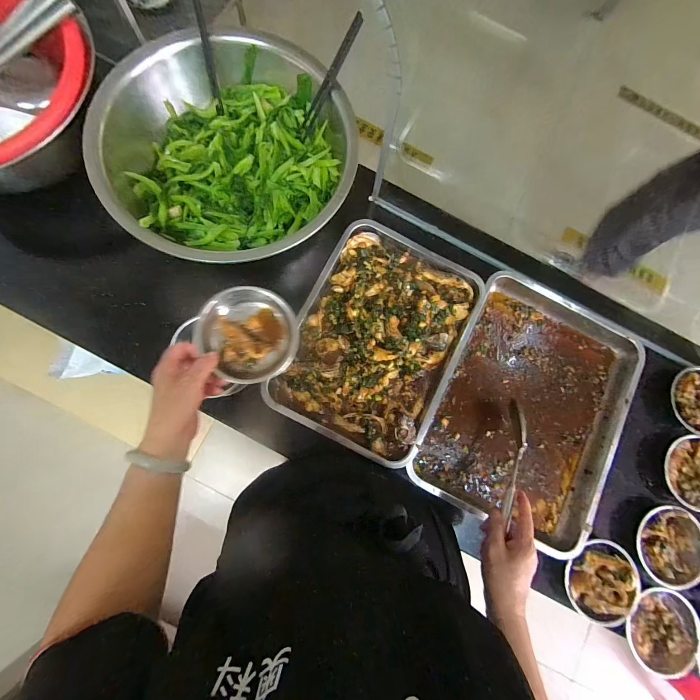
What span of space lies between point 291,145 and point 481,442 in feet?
2.197

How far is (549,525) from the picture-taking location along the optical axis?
0.582 meters

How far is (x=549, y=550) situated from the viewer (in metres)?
0.553

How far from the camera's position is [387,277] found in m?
0.605

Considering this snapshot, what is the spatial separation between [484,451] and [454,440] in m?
0.061

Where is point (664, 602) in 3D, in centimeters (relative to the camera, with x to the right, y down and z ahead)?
(57.7, 46.3, 57.1)

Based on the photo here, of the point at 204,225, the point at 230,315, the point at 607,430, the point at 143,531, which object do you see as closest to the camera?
the point at 143,531

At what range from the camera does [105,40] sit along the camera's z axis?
0.945 meters

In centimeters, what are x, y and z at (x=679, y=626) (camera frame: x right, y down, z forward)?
(59.9, 50.3, 56.5)

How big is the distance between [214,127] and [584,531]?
100.6 centimetres

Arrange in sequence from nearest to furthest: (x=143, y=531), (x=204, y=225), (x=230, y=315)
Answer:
(x=143, y=531)
(x=230, y=315)
(x=204, y=225)

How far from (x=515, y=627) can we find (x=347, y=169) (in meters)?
0.698

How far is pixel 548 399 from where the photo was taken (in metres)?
0.621

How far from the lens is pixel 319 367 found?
0.547m

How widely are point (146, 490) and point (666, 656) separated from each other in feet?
2.982

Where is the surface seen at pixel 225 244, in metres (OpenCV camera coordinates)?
(-0.214, -0.182, 0.535)

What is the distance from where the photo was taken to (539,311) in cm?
66.3

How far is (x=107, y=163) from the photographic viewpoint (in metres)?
0.511

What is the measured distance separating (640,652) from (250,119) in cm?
124.0

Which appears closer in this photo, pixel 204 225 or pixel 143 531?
pixel 143 531

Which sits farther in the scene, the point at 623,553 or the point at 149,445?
the point at 623,553

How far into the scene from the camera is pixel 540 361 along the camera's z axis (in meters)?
0.638

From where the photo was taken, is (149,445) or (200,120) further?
(200,120)
